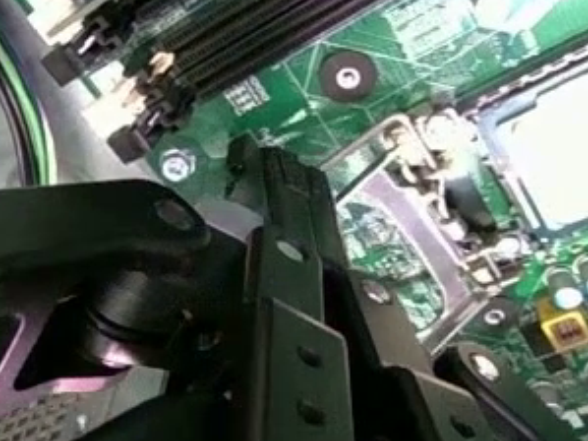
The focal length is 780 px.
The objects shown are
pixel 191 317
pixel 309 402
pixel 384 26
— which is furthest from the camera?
pixel 384 26

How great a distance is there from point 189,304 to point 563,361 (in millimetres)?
133

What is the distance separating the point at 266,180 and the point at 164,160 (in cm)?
4.0

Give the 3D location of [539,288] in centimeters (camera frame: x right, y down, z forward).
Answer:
(5.9, 1.7, 19.4)

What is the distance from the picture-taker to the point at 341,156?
17.5 centimetres

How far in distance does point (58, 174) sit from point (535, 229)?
0.11 m

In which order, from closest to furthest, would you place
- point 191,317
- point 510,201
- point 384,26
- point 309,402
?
point 309,402 → point 191,317 → point 384,26 → point 510,201

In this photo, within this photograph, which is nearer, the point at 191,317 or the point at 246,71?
the point at 191,317

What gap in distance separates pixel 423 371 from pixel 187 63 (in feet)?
0.26

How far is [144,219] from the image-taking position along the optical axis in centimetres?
10.9

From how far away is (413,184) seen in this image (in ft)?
0.58

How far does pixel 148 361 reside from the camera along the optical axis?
0.11 m

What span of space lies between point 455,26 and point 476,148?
0.03 m

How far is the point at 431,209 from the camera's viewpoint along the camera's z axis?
18.0cm

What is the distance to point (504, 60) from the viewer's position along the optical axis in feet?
0.53

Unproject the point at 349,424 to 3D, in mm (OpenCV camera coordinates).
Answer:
(6, 23, 86)

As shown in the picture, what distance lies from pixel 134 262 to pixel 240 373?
0.94 inches

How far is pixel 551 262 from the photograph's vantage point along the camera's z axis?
18.9 cm

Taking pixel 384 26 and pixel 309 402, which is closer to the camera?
pixel 309 402

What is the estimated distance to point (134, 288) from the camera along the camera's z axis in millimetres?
106

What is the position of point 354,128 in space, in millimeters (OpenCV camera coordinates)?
(13, -20, 171)

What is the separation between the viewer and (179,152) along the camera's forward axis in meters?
0.18

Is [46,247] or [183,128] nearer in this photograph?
[46,247]
